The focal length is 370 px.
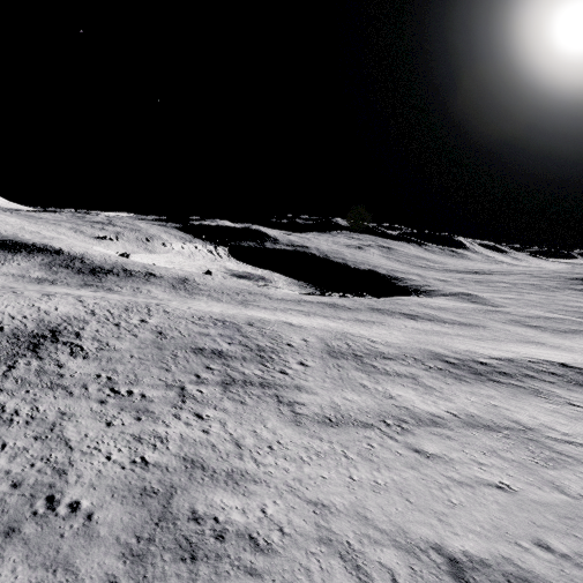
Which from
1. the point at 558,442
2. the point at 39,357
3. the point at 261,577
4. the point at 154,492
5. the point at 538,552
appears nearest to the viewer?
the point at 261,577

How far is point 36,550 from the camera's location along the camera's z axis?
1258 centimetres

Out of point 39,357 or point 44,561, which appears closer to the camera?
point 44,561

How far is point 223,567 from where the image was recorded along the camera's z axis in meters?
12.0

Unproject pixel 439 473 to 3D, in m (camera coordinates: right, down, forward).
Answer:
(7.08, 8.70, 18.03)

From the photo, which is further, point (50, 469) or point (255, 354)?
point (255, 354)

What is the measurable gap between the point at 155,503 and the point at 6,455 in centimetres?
857

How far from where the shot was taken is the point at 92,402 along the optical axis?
2392cm

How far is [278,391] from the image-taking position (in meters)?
27.8

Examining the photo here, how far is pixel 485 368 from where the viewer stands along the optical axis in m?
37.7

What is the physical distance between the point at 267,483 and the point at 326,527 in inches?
141

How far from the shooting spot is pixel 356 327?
58213 mm

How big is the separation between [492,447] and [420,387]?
1019 centimetres

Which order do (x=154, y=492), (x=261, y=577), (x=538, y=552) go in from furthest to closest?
(x=154, y=492) > (x=538, y=552) > (x=261, y=577)

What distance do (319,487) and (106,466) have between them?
964 centimetres

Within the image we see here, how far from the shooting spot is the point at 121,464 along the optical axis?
17.7 metres

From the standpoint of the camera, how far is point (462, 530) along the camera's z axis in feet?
45.8

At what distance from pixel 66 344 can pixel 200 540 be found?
2644cm

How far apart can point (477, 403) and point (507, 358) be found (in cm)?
1695

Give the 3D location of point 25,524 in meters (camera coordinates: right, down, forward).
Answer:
(-9.28, 8.15, 13.70)

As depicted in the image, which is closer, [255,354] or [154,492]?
[154,492]

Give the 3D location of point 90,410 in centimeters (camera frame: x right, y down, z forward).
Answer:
(-1199, 710, 2290)

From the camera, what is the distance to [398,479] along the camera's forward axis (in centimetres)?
1734
